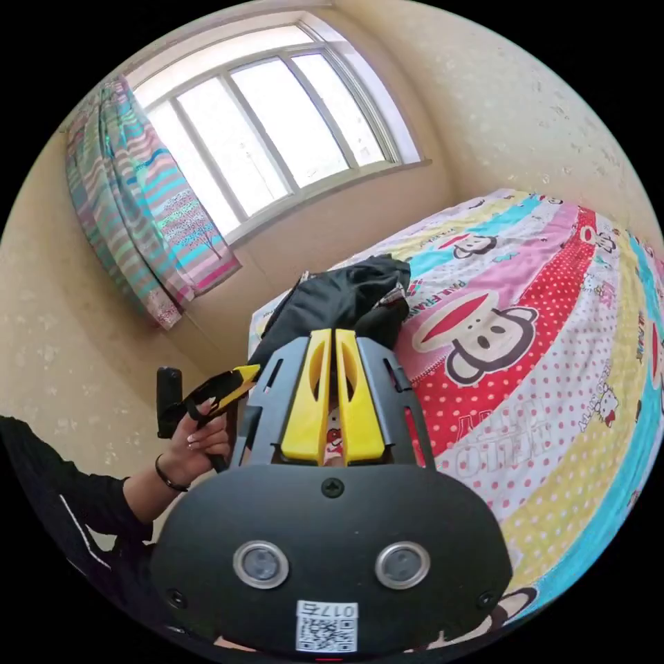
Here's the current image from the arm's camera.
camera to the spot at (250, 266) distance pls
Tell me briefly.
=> Its depth is about 1057 mm.
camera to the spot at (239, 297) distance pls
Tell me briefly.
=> Its depth is about 1124 mm.
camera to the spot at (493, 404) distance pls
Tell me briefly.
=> Its depth is about 188 mm.
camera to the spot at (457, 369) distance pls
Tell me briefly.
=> Its depth is about 249 mm.
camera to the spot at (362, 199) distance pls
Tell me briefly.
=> Its depth is about 1052 mm.
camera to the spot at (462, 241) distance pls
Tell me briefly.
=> Its depth is about 506 mm.
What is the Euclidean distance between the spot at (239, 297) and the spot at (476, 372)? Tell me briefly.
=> I'd say 1231 mm.
